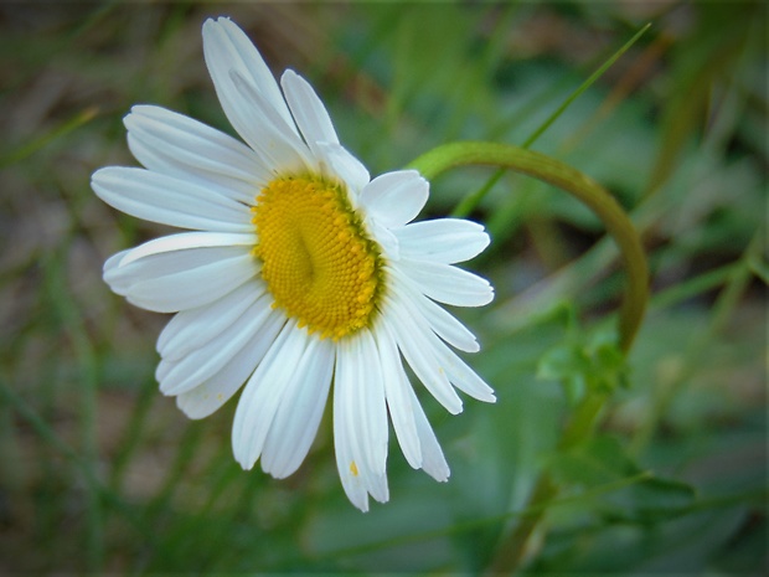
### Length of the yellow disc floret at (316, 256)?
That's around 0.015m.

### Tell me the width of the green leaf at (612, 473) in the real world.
That'd be about 0.007m.

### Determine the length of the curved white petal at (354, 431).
Roughly 0.014m.

